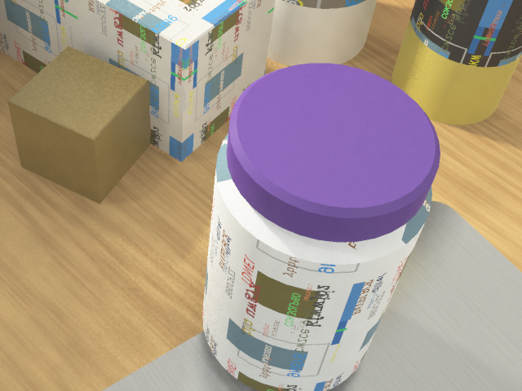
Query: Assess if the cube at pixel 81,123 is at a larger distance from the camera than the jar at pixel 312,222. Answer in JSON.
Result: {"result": true}
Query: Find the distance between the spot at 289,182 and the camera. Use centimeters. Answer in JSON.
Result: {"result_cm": 20.4}
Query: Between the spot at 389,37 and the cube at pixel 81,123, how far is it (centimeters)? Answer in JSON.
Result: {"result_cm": 20.6}
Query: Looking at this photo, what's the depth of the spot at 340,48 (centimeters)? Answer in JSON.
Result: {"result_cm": 40.6}
